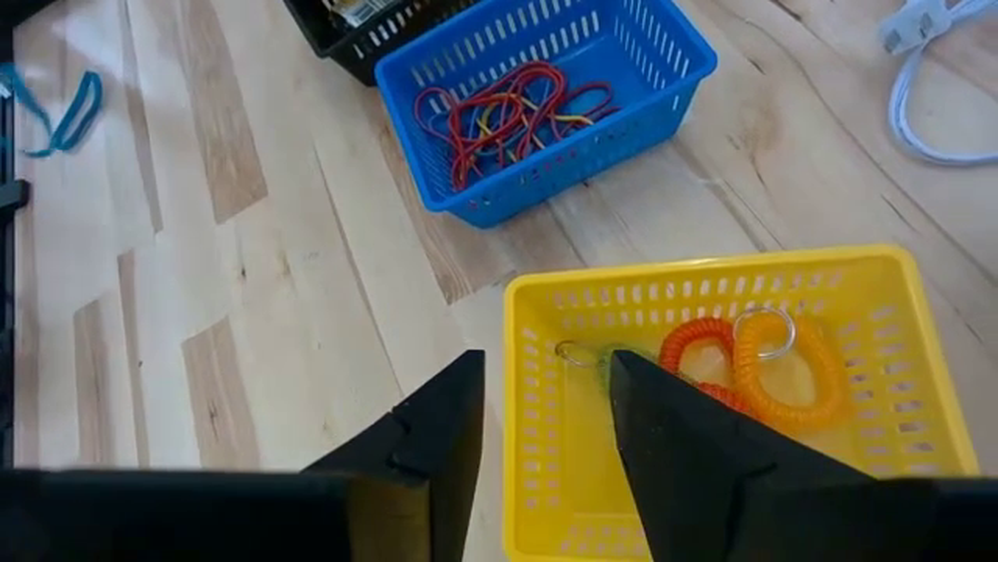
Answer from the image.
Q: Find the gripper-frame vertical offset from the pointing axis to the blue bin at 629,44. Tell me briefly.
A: Go 8.4 cm up.
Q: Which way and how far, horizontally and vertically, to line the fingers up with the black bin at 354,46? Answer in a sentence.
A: Move 10.5 cm left and 8.5 cm up to align with the black bin at 354,46.
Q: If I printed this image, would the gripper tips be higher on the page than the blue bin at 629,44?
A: No.
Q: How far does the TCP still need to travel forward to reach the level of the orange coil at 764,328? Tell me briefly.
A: 11.2 cm or so.
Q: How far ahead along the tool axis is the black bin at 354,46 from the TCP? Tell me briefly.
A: Estimated 26.1 cm.
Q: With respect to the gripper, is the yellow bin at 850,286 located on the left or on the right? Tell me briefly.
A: It's right for the yellow bin at 850,286.
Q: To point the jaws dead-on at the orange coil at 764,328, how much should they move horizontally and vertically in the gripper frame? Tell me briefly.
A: Go 11.0 cm right and 4.4 cm down.
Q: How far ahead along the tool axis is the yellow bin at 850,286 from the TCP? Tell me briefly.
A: Looks like 9.3 cm.
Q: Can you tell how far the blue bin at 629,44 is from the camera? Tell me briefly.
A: The camera is 30.1 cm from the blue bin at 629,44.
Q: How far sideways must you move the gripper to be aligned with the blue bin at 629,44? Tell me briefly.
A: It's 6.6 cm right.
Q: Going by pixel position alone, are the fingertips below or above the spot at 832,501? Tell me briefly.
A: The fingertips appear above the spot at 832,501 in the shot.
